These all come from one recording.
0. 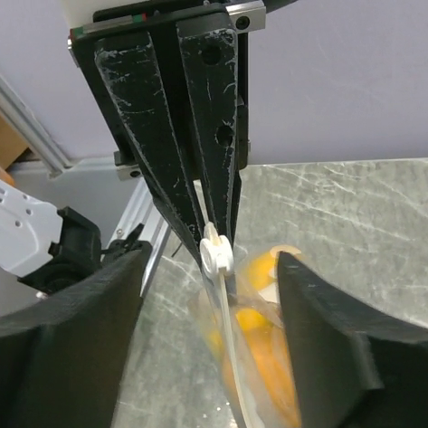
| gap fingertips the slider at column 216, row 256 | 0.4 cm |
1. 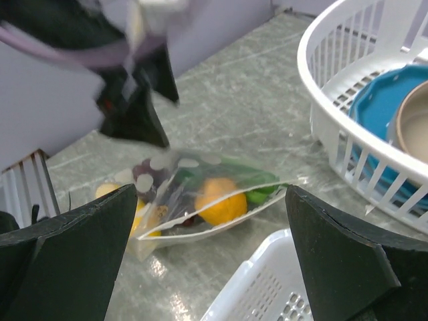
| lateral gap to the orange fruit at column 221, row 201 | 0.8 cm right |
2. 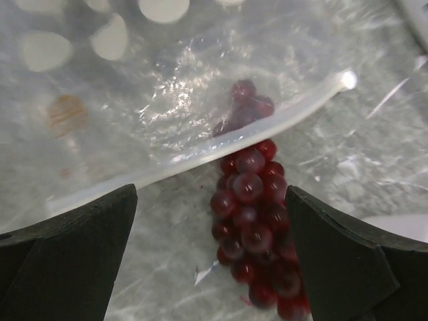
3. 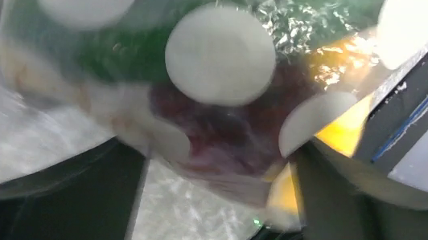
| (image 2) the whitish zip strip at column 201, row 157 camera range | 22.4 cm |
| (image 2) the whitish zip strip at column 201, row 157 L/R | Left |
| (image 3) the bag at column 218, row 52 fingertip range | 6.2 cm |
